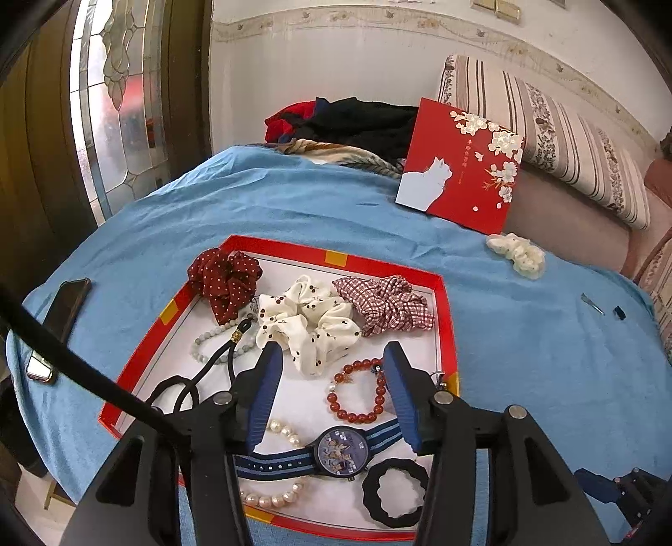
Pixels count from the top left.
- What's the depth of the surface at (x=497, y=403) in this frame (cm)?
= 19.5
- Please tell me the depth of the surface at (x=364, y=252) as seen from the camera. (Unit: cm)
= 34.0
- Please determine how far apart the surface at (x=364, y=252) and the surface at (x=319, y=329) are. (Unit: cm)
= 16.0
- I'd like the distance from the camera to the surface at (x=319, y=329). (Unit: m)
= 0.210
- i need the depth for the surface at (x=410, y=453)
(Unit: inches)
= 6.2
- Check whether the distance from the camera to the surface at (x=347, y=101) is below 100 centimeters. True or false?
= true
